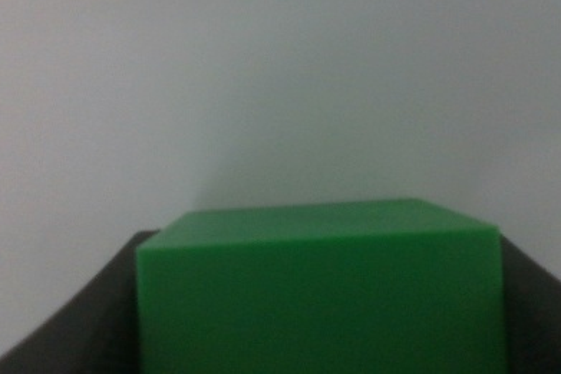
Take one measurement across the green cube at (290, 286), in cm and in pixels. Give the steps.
Physical size ≈ 5.3 cm
Opposite edges: (138, 286), (501, 286)
Size in pixels = 501 - 138 = 363 px
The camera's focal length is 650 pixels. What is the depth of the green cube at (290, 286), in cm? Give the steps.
Depth = focal length * physical size / size in pixels = 650 * 5.3 / 363 = 9.5 cm
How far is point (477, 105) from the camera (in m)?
0.156
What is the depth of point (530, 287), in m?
0.092
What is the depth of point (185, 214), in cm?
14.8
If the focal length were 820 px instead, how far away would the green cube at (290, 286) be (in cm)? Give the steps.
Depth = focal length * physical size / size in pixels = 820 * 5.3 / 363 = 12.0 cm
